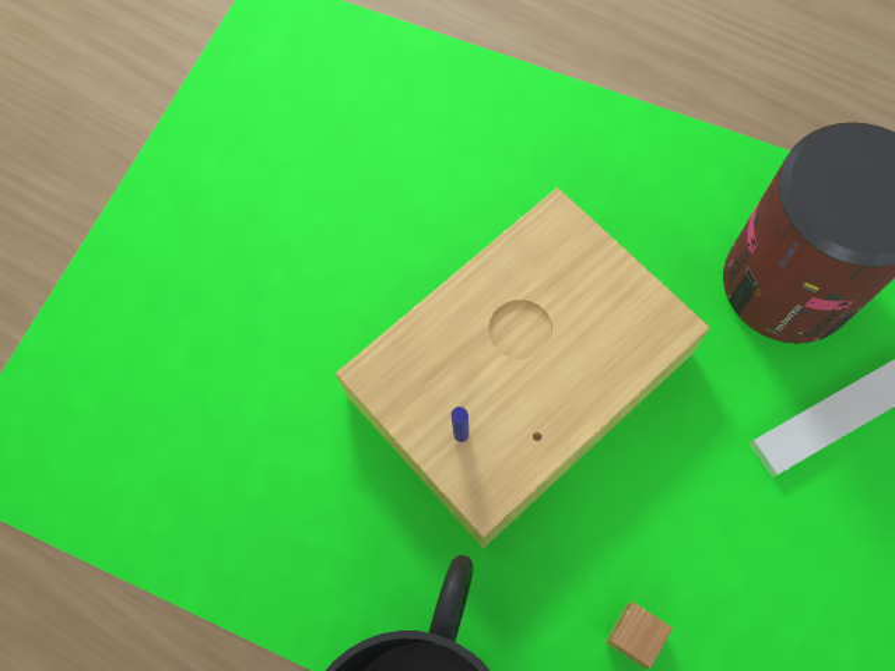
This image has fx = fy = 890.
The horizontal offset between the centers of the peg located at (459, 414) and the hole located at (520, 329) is 2.5 inches.
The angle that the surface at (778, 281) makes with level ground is 90°.
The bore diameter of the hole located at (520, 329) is 1.3 inches.
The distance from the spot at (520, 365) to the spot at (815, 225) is 6.0 inches.
